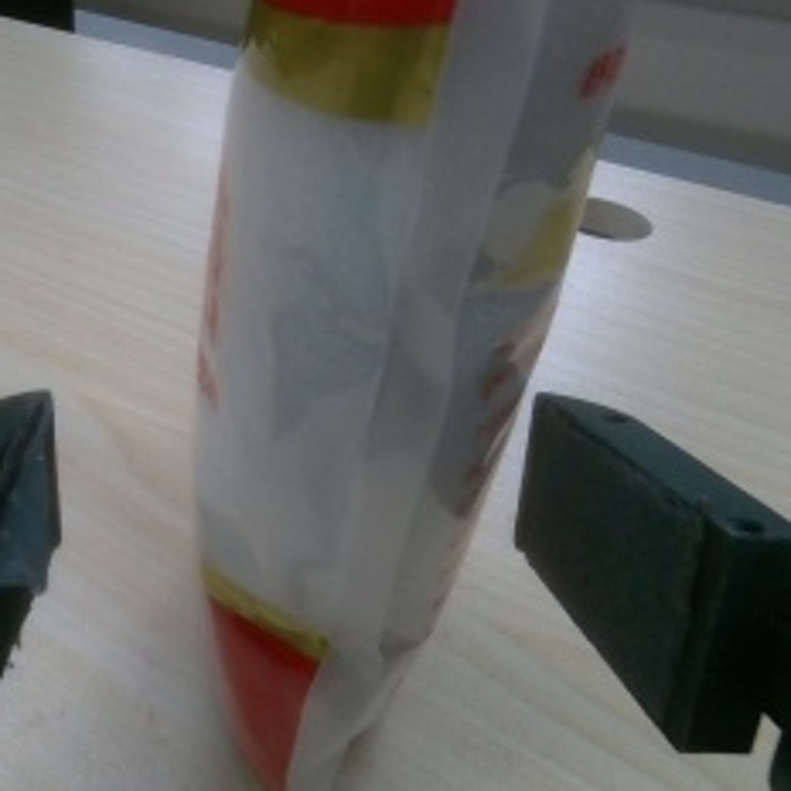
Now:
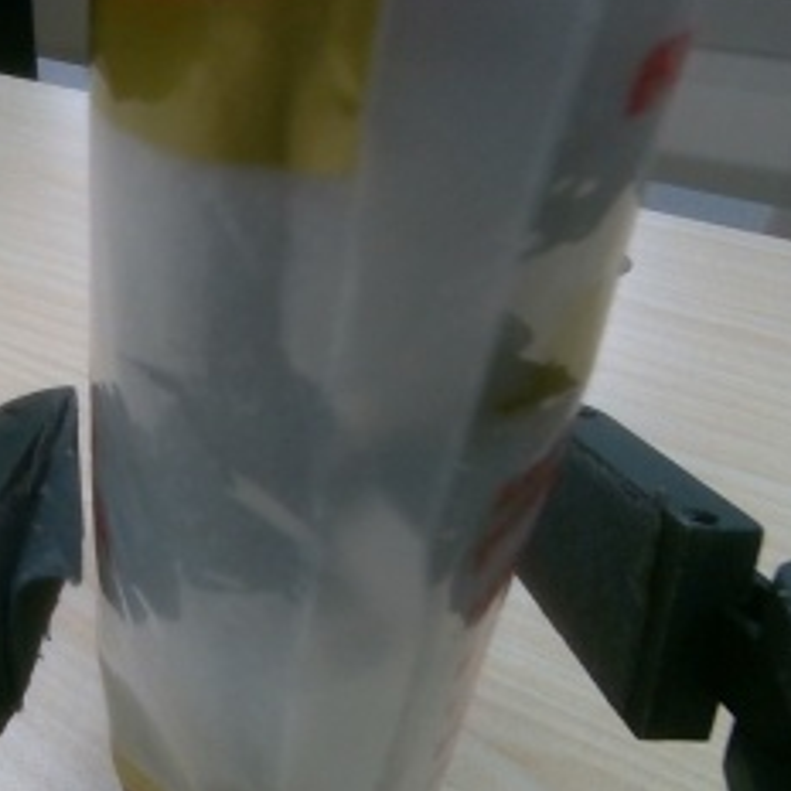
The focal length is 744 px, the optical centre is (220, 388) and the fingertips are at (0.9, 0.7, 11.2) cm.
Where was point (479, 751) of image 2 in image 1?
[480, 628]
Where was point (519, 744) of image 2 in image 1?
[514, 625]
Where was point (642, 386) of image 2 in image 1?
[649, 340]
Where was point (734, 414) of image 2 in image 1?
[734, 368]
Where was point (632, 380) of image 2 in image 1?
[639, 333]
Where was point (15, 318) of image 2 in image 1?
[75, 260]
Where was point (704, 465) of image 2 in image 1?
[700, 411]
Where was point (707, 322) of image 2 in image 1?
[719, 285]
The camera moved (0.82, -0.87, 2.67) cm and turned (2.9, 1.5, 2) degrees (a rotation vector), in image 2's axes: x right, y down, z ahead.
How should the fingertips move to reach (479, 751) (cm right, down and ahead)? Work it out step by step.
Same point in image 1: (480, 628)
Lens distortion: small
With the camera's turn undone = (480, 628) rotated by (-2.9, -1.5, -2) degrees = (472, 659)
Disparity in y = 659 - 751 = -92 px
Pixels from centre = 659 - 388 = 271 px
Depth = (focal length * move down - pixels from centre * move ahead) / disparity = (744 * (-0.87) - 271 * 2.67) / (-92) = (-647.28 - 723.57) / (-92) = -1370.85 / (-92) = 14.9 cm
Right of the camera = (x - centre x) * depth / focal length = (479 - 220) * 14.9 / 744 = 5.2 cm
Down from the camera = (y - centre y) * depth / focal length = (751 - 388) * 14.9 / 744 = 7.3 cm
Offset = (right, down, depth) - fingertips = (5.2, 7.3, 14.9) - (0.9, 0.7, 11.2) = (4.3, 6.6, 3.7) cm
If I closed now, would that point be between the fingertips? no
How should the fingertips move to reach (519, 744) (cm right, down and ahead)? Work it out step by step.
Same point in image 1: (514, 625)
Lens distortion: small
With the camera's turn undone = (514, 625) rotated by (-2.9, -1.5, -2) degrees = (505, 654)
Disparity in y = 654 - 744 = -90 px
Pixels from centre = 654 - 388 = 266 px
Depth = (focal length * move down - pixels from centre * move ahead) / disparity = (744 * (-0.87) - 266 * 2.67) / (-90) = (-647.28 - 710.22) / (-90) = -1357.5 / (-90) = 15.1 cm
Right of the camera = (x - centre x) * depth / focal length = (519 - 220) * 15.1 / 744 = 6.1 cm
Down from the camera = (y - centre y) * depth / focal length = (744 - 388) * 15.1 / 744 = 7.2 cm
Offset = (right, down, depth) - fingertips = (6.1, 7.2, 15.1) - (0.9, 0.7, 11.2) = (5.2, 6.5, 3.9) cm
If I closed now, would that point be between the fingertips? no
